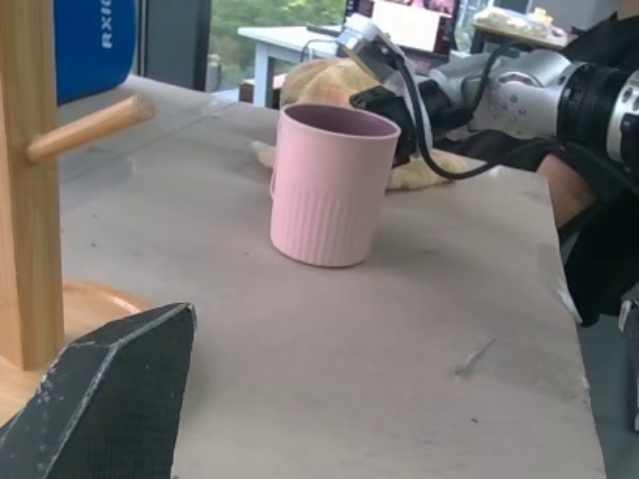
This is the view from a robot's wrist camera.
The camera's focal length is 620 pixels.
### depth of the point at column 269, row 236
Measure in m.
0.448 m

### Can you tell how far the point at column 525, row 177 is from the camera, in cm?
74.5 cm

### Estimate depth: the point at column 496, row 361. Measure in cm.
34.9 cm

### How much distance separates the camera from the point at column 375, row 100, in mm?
480 mm

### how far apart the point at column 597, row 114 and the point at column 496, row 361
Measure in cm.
20.4 cm

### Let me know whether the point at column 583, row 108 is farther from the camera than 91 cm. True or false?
False

